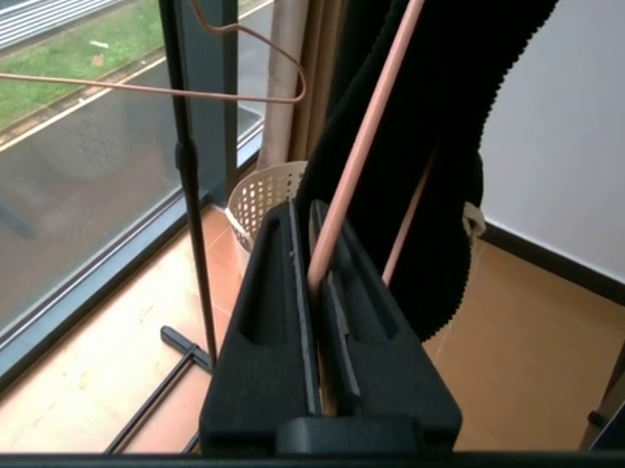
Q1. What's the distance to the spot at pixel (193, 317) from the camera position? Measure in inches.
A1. 50.8 inches

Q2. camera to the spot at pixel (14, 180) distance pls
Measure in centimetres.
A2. 95.1 centimetres

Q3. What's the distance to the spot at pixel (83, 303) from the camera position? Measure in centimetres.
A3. 121.7 centimetres

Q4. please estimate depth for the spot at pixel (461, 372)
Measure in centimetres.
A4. 132.3 centimetres

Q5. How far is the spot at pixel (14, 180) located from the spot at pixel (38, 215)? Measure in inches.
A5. 5.3 inches

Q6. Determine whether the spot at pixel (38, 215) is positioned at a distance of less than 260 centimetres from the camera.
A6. yes

